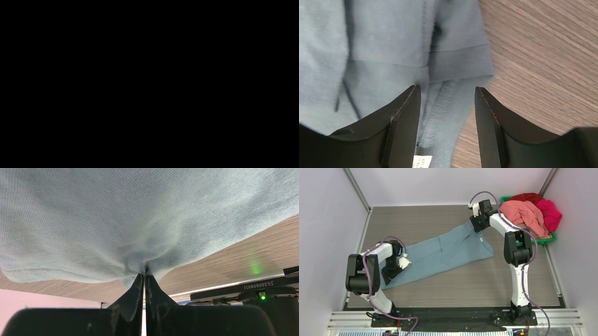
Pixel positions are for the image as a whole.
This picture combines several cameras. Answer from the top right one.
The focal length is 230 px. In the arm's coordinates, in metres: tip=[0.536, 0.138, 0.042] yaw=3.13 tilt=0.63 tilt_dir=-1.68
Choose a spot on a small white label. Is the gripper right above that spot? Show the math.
Small white label: pixel (419, 167)
Where the gripper would land: (445, 83)
Error right in the image ≈ -0.019 m
Error up in the image ≈ -0.067 m
Image right, in the arm's axes = (cos(yaw), sin(yaw)) = (cos(3.13), sin(3.13)) = (-1.000, 0.012)
Image up, in the arm's axes = (-sin(yaw), cos(yaw)) = (-0.012, -1.000)
Move = error right × image right + error up × image up = -0.019 × (-1.000, 0.012) + (-0.067) × (-0.012, -1.000) = (0.020, 0.067) m
Goal = tip + move = (0.536, 0.138) + (0.020, 0.067) = (0.556, 0.205) m
Length of the move = √(0.020² + 0.067²) = 0.070 m
Lined up (within 0.02 m)? 0.070 ≥ 0.02, so no
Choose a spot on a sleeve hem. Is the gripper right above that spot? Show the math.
Sleeve hem: pixel (456, 54)
Where the gripper would land: (445, 83)
Error right in the image ≈ 0.007 m
Error up in the image ≈ 0.021 m
Image right, in the arm's axes = (cos(yaw), sin(yaw)) = (cos(3.13), sin(3.13)) = (-1.000, 0.012)
Image up, in the arm's axes = (-sin(yaw), cos(yaw)) = (-0.012, -1.000)
Move = error right × image right + error up × image up = 0.007 × (-1.000, 0.012) + 0.021 × (-0.012, -1.000) = (-0.007, -0.021) m
Goal = tip + move = (0.536, 0.138) + (-0.007, -0.021) = (0.529, 0.117) m
Length of the move = √((-0.007)² + (-0.021)²) = 0.022 m
Lined up (within 0.02 m)? 0.022 ≥ 0.02, so no
